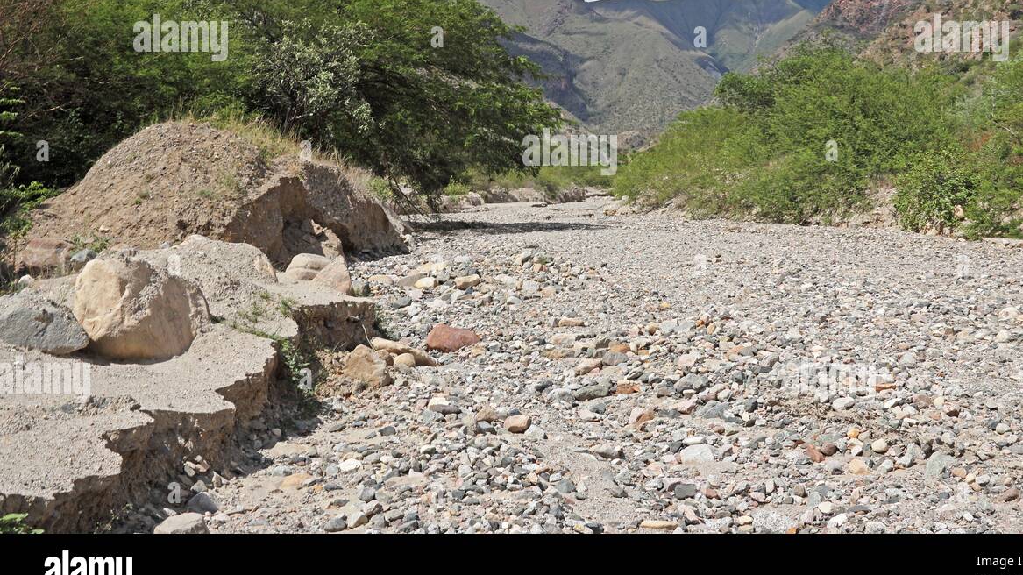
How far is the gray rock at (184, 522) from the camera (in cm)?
379.9
